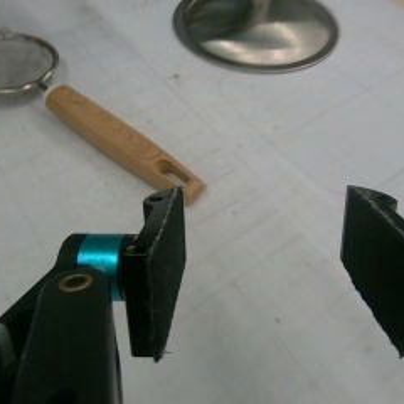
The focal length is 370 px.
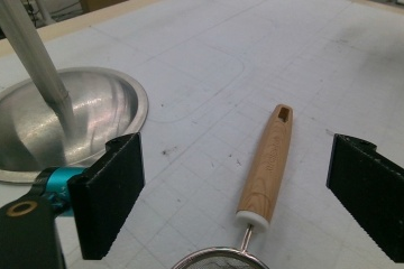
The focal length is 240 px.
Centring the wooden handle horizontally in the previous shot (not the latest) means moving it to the right.
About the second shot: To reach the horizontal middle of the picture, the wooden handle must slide left.
